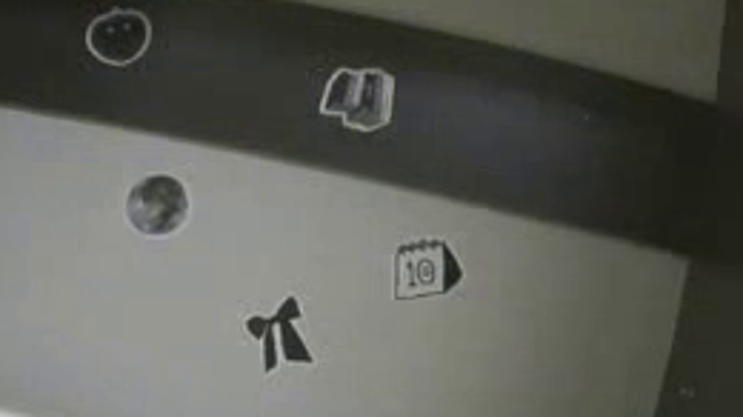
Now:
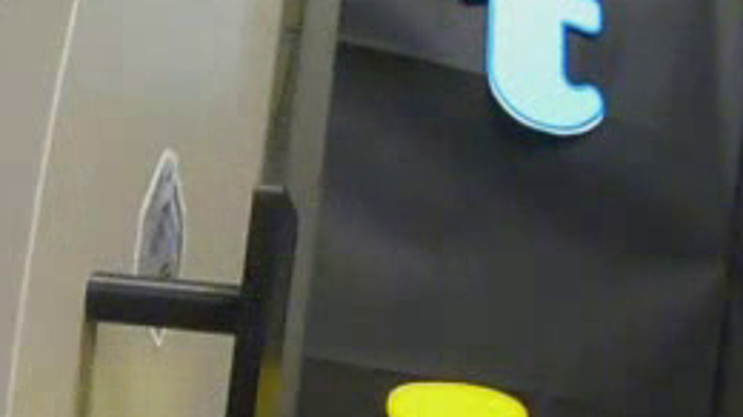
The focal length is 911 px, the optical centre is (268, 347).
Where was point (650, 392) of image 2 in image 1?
out of view
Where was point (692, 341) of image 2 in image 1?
out of view
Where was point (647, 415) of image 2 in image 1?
out of view
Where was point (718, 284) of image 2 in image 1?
out of view
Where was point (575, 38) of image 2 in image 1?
out of view
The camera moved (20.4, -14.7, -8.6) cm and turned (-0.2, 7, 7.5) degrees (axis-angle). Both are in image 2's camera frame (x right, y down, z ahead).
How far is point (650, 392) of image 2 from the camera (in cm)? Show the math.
Same point in image 1: out of view, so can't triangulate
Depth by eye ≈ 100.8 cm
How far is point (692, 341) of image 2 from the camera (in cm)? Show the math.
Same point in image 1: out of view, so can't triangulate
Depth by eye ≈ 101.3 cm
